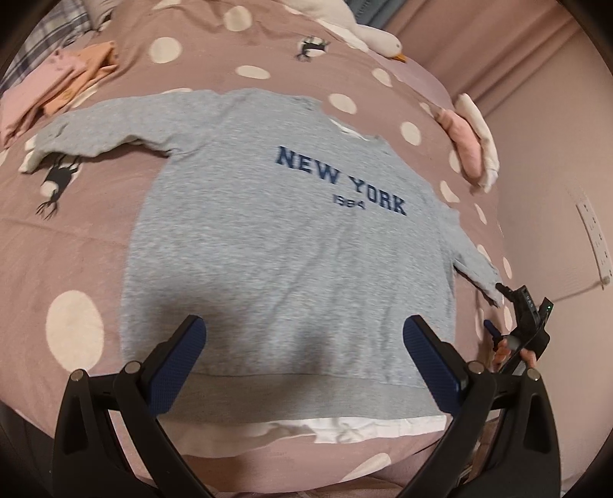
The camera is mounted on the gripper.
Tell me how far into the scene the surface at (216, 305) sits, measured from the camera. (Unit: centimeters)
Approximately 17.2cm.
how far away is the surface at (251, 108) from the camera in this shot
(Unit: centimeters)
Approximately 28.9cm.
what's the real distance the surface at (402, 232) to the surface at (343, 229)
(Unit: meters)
Approximately 0.107m.
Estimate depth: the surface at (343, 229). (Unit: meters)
Approximately 0.270m.
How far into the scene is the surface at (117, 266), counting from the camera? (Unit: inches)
Approximately 5.9in.
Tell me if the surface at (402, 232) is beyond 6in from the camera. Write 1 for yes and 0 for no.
1
